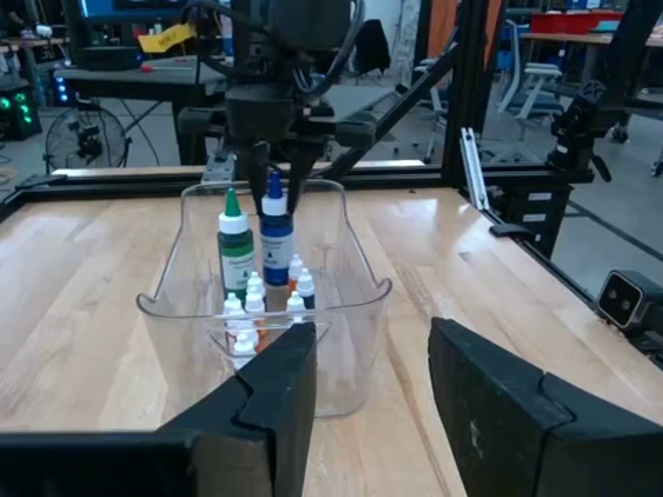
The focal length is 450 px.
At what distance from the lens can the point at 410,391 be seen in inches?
13.92

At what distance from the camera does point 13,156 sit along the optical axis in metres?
3.587

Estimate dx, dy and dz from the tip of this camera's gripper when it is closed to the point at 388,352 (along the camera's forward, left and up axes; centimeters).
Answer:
(28.6, -4.1, -7.2)

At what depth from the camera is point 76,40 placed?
43.19 inches

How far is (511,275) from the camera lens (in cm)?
51.8

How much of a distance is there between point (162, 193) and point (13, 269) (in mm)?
263

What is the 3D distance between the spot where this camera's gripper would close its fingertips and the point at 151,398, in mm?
294

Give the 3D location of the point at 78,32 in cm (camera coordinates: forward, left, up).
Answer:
(108.8, 62.3, 53.1)

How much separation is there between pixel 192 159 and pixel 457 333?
1.091 metres

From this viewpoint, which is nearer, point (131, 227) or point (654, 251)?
point (131, 227)

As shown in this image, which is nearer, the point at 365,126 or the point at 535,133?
the point at 365,126

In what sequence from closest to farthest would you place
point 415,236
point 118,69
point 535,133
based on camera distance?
point 415,236, point 118,69, point 535,133

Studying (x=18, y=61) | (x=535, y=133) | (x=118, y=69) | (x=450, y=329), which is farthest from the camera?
(x=18, y=61)

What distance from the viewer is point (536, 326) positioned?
430 millimetres

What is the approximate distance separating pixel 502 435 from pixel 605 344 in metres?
0.410

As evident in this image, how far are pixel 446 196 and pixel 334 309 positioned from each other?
1.737 feet

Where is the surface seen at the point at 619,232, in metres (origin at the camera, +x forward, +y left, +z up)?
(2.401, -1.551, 0.085)

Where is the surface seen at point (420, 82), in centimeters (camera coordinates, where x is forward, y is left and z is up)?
(71.8, -14.3, 26.6)

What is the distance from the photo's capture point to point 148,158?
308.6 centimetres

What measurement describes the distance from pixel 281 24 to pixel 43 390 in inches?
13.19

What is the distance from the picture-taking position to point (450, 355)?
8.9 cm

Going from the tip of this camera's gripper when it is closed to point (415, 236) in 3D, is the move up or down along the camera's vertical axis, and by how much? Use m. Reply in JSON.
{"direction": "up", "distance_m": 0.036}

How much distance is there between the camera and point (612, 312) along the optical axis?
43.1cm

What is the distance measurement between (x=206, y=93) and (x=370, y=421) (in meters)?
0.902

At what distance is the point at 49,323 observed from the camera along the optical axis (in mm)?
428

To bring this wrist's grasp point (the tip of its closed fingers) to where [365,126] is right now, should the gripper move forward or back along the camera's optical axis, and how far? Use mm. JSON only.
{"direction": "forward", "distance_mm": 281}

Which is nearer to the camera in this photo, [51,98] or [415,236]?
[415,236]
